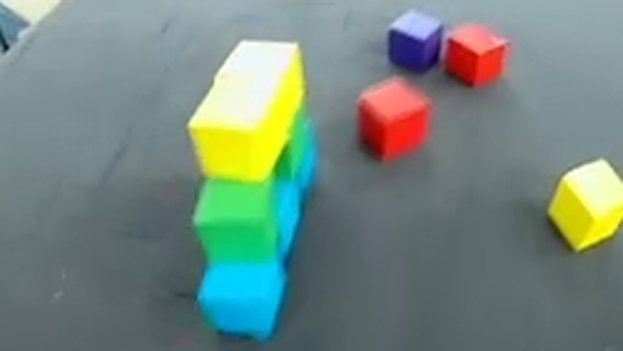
If the image were spun half a turn in its own plane, would the red cube at pixel (394, 115) lie to the left or right of the blue cube at pixel (240, 292)? -> left
When swapping the yellow cube at pixel (589, 205) and the purple cube at pixel (417, 31), which object travels toward the left of the frame: the yellow cube at pixel (589, 205) or the purple cube at pixel (417, 31)? -> the yellow cube
After swapping the positions of the yellow cube at pixel (589, 205) and the red cube at pixel (394, 115) in an editor, which side of the yellow cube at pixel (589, 205) is the red cube at pixel (394, 115) on, right or left? -> right
Does nudging the purple cube at pixel (417, 31) on its right side, as the camera sees it, move it farther or closer, relative to the green cube at pixel (235, 215)? -> closer
In pixel coordinates where y counts downward from the top row, which of the red cube at pixel (394, 115) or the purple cube at pixel (417, 31) has the smaller y value? -> the purple cube
